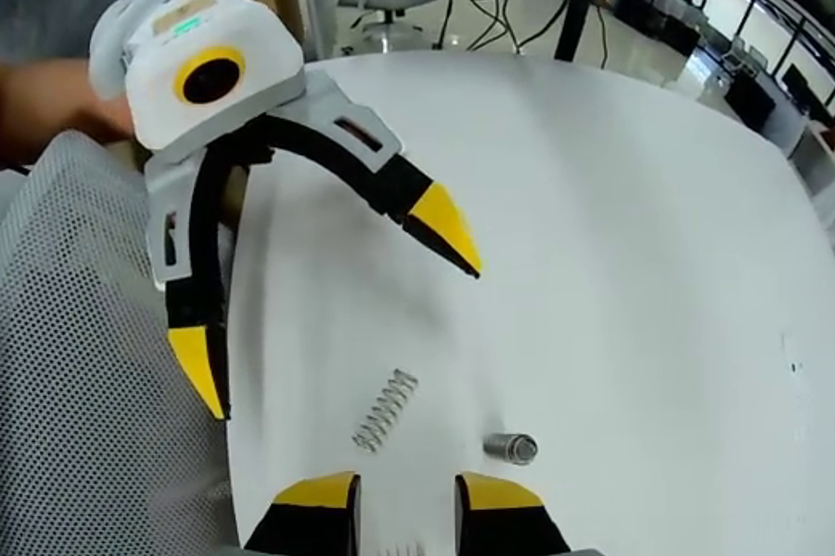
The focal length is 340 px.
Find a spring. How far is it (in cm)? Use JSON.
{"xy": [391, 399], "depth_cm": 20.6}
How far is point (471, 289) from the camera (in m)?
0.227
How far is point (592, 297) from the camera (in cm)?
22.3
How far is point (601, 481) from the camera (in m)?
0.181
